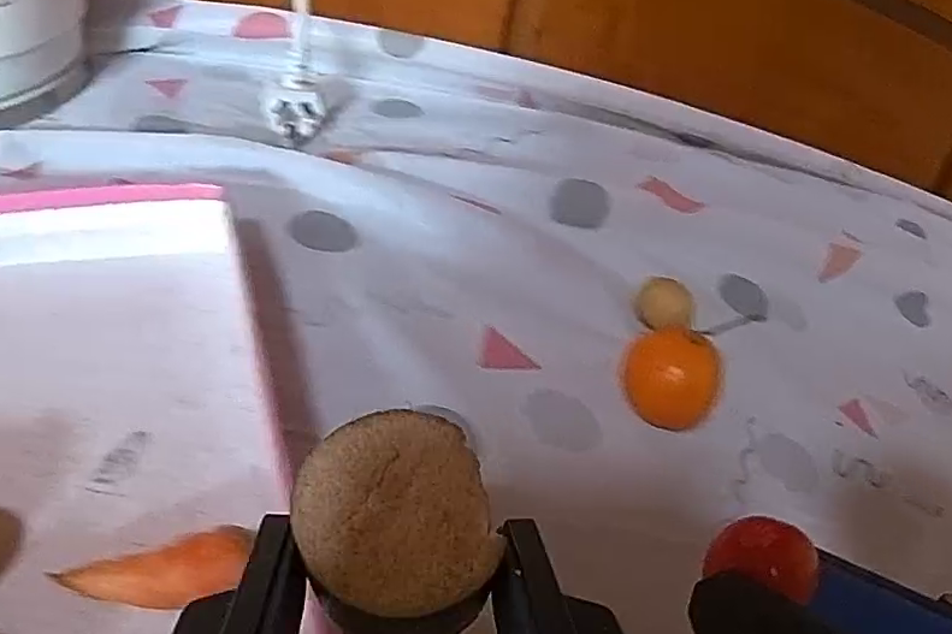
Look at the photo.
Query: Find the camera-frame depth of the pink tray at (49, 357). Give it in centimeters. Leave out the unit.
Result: 23.7
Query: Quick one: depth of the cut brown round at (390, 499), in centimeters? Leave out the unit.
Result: 10.8
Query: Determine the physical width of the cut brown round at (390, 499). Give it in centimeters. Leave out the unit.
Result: 2.9
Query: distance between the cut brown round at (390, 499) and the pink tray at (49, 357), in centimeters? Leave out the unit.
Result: 17.6
